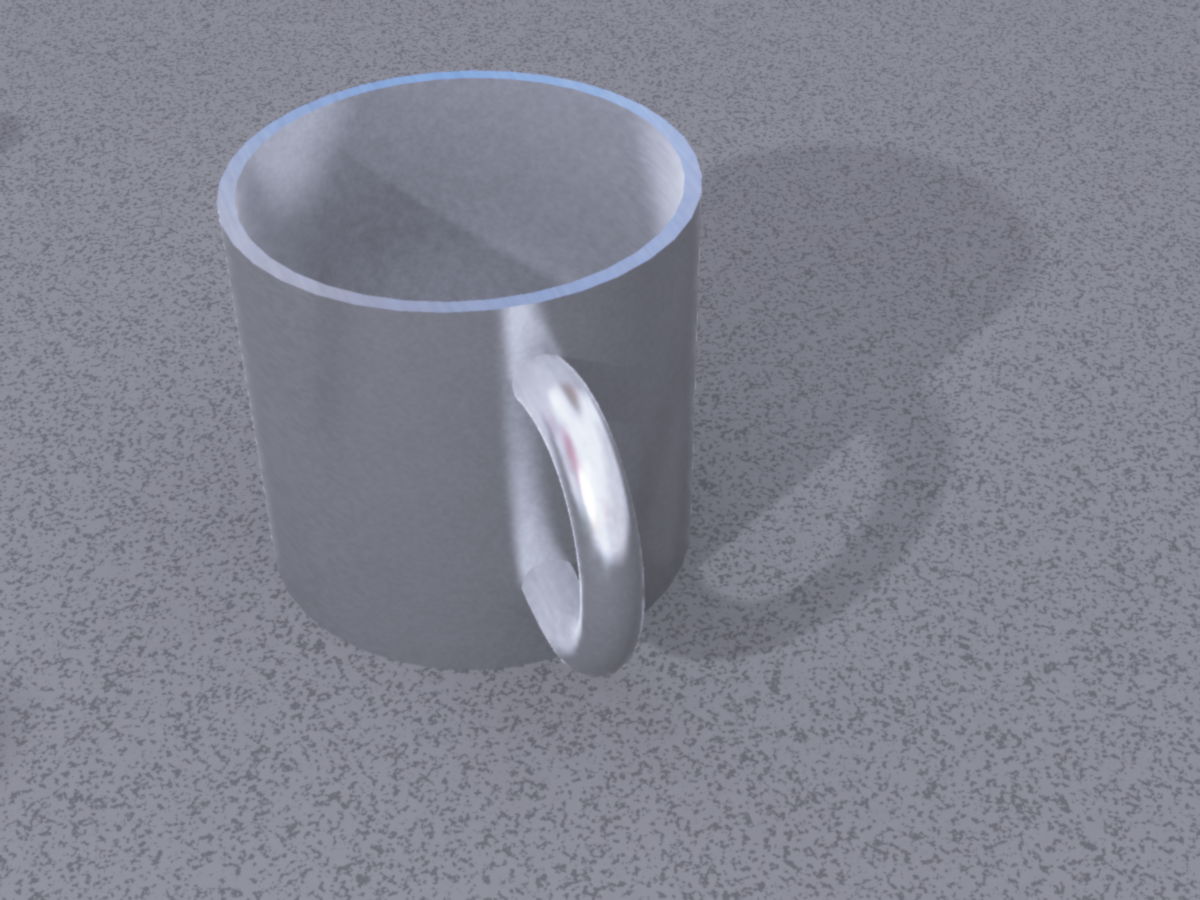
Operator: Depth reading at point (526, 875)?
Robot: The camera is 28.3 centimetres from point (526, 875).
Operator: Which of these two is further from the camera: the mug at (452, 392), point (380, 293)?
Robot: It's point (380, 293).
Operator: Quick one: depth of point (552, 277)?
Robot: Looks like 35.9 centimetres.
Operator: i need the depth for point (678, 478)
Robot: Close to 32.4 centimetres.
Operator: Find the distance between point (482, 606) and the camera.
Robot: I'd say 31.0 centimetres.
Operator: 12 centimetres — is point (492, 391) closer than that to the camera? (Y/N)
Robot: N
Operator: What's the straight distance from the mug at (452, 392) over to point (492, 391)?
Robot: Approximately 0.6 centimetres.
